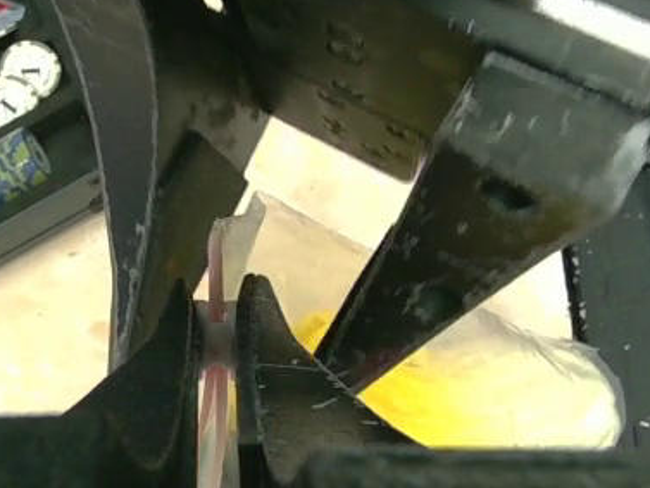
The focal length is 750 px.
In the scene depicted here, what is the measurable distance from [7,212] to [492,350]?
11.73 inches

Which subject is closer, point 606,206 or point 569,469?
point 569,469

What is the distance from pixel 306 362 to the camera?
0.101 meters

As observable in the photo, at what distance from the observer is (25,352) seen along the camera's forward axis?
1.527ft

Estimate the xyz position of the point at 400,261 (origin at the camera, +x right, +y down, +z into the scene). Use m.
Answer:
(0.011, 0.003, 0.119)

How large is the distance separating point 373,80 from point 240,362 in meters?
0.049

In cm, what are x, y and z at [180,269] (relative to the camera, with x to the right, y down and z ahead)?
(-3.3, 0.6, 16.4)

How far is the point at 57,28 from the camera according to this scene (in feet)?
1.546

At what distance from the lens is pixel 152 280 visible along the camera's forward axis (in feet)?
0.500

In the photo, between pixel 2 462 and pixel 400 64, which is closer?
pixel 2 462

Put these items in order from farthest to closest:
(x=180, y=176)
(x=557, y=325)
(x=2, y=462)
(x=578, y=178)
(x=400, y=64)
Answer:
(x=557, y=325), (x=180, y=176), (x=400, y=64), (x=578, y=178), (x=2, y=462)

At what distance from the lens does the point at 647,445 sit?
1.353 ft

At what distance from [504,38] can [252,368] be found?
5.1 centimetres

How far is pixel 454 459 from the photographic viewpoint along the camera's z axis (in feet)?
0.115

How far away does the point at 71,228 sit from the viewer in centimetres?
48.6

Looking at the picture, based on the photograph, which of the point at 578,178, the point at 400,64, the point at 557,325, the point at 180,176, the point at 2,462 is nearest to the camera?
the point at 2,462

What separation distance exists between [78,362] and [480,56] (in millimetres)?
418

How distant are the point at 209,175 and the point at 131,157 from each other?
0.083ft

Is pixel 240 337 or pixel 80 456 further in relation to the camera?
pixel 240 337

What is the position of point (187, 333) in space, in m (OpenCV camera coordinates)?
(-0.021, 0.013, 0.110)

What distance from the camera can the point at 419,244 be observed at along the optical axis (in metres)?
0.113

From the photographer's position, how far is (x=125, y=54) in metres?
0.110

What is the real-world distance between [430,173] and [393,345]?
0.149 feet
